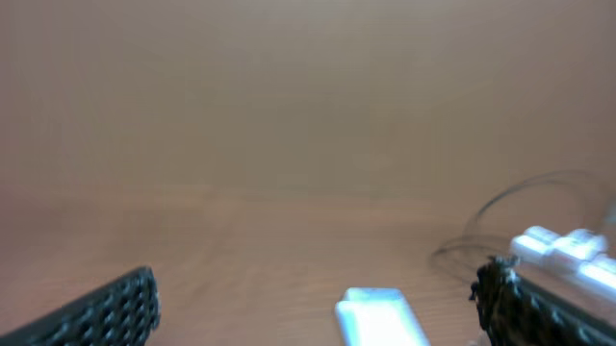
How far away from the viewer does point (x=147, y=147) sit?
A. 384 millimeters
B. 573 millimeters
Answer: B
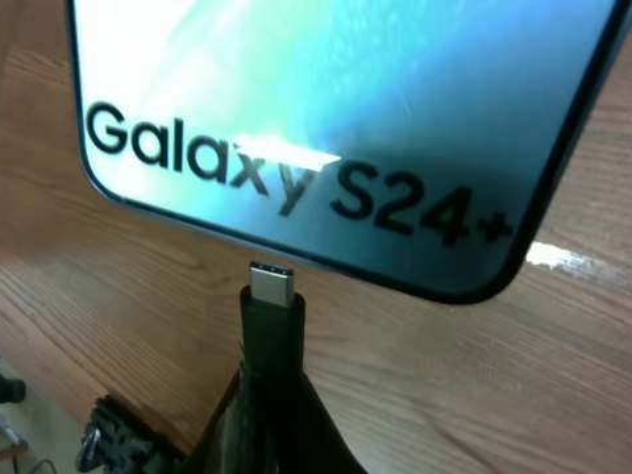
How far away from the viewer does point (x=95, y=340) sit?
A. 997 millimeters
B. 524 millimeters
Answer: B
